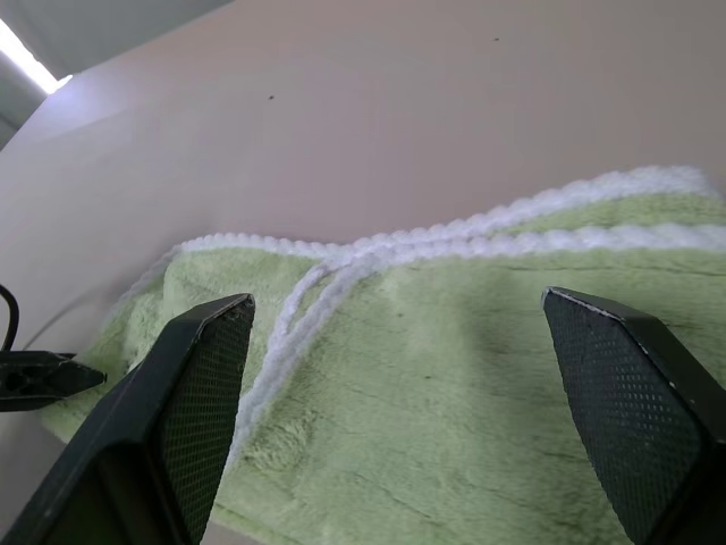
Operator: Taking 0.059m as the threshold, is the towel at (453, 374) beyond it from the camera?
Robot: yes
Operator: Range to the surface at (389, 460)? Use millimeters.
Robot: approx. 126mm
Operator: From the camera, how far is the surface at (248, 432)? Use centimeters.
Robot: approx. 14.9cm
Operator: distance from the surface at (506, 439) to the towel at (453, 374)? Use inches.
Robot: approx. 0.9in
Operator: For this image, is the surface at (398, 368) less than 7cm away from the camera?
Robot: no
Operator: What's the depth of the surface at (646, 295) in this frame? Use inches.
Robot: approx. 4.4in
